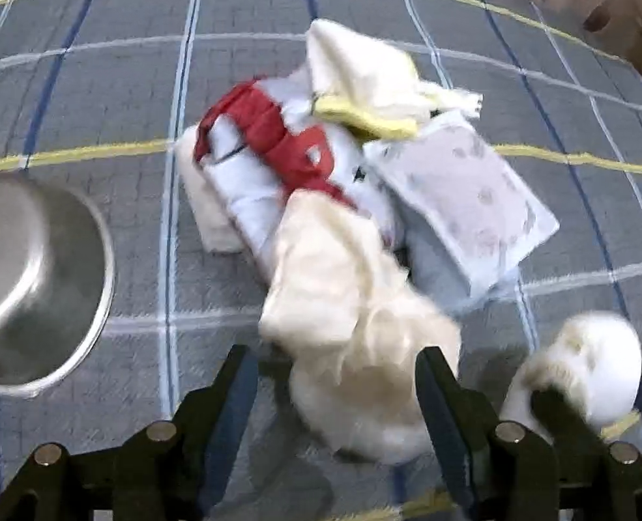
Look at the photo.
1. How much distance separates the camera from the spot at pixel 42,475?
Approximately 5.8 cm.
2. Depth comparison between the spot at pixel 118,414 and the spot at pixel 3,309: which is farther?
The spot at pixel 118,414.
3. Could you check which is nearer to the camera, the spot at pixel 547,4 or the spot at pixel 483,335?
The spot at pixel 483,335.
4. Tell me the distance from the viewpoint to the spot at pixel 74,312.
Approximately 16.7 cm.
5. Report the depth value at the spot at pixel 82,469.
Approximately 6.9 cm.
